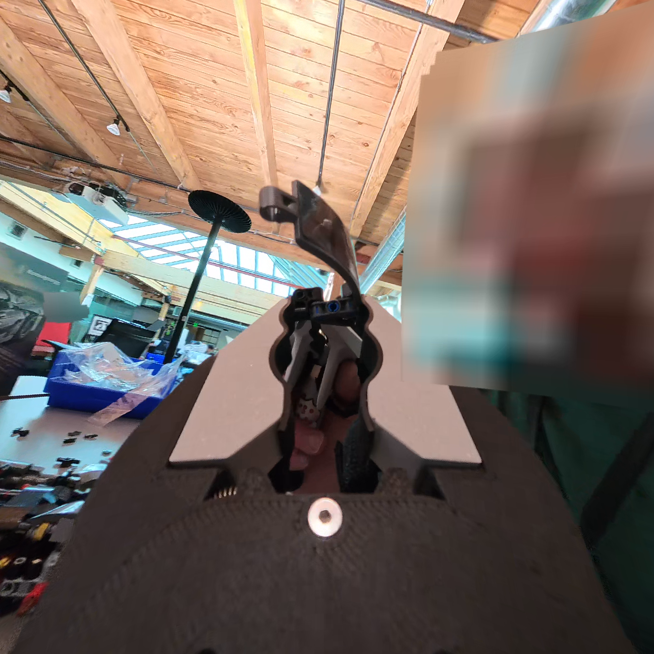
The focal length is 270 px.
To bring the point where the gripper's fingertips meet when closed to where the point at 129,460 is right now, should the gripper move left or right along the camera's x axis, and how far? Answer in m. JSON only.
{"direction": "left", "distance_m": 0.045}

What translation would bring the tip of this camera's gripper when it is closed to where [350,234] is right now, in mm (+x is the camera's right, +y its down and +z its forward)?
(350, -1359, 3910)

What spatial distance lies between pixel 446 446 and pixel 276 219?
0.09 m

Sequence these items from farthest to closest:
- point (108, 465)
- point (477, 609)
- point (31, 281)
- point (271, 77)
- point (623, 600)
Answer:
point (271, 77) → point (31, 281) → point (623, 600) → point (108, 465) → point (477, 609)

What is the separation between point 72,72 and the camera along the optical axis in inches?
114.18

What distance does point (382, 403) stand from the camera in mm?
76

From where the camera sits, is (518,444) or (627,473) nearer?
(518,444)

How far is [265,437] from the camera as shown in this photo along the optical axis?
0.07m

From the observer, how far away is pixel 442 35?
1674 mm

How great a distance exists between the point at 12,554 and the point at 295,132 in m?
3.58

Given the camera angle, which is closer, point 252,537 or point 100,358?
point 252,537

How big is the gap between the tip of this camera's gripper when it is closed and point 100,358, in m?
0.70

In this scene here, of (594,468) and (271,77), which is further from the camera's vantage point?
(271,77)

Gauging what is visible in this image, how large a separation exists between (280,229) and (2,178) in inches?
171.33

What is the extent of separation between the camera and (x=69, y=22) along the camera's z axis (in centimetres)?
241.4

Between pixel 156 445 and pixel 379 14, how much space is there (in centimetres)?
283.6

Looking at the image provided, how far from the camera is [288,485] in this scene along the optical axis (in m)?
0.22

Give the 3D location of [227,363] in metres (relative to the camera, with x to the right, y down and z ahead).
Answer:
(-0.032, 0.012, 0.090)

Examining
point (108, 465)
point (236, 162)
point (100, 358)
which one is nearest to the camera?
point (108, 465)

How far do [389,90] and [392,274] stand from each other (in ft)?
9.37

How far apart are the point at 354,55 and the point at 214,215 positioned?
1.71 meters

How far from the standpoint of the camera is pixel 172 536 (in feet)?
0.15

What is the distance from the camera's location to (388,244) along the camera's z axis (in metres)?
3.11

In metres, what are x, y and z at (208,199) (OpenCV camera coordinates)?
(-0.727, -0.782, 1.681)

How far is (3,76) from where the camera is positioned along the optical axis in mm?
3136

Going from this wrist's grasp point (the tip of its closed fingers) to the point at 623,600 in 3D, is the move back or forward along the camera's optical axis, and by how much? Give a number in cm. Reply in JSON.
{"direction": "forward", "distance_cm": 4.3}

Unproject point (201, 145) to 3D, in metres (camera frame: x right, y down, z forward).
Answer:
(-1.581, -2.295, 3.465)
